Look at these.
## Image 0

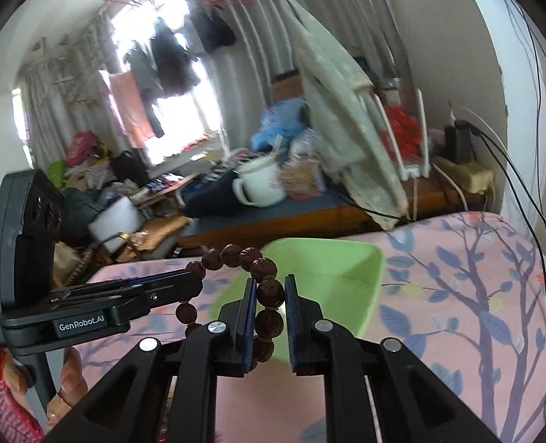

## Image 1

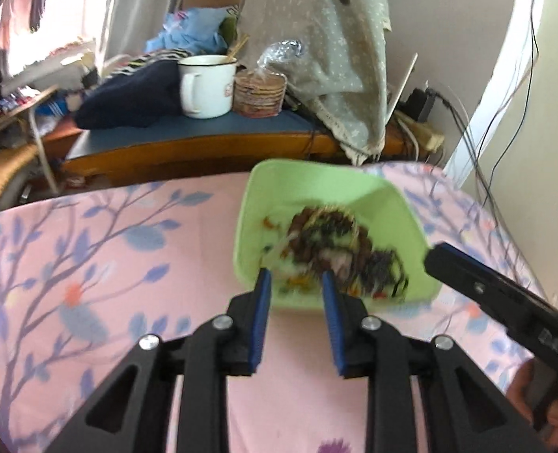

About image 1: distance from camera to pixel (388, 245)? Pixel (388, 245) has a depth from the camera of 0.249 metres.
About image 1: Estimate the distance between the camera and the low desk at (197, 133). The camera sees the low desk at (197, 133) at a depth of 0.299 metres.
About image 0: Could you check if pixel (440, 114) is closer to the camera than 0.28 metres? No
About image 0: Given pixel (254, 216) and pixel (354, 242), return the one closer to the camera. For pixel (254, 216) versus pixel (354, 242), closer to the camera is pixel (354, 242).
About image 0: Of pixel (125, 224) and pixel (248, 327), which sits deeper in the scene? Comparing pixel (248, 327) and pixel (125, 224), the more distant object is pixel (125, 224).
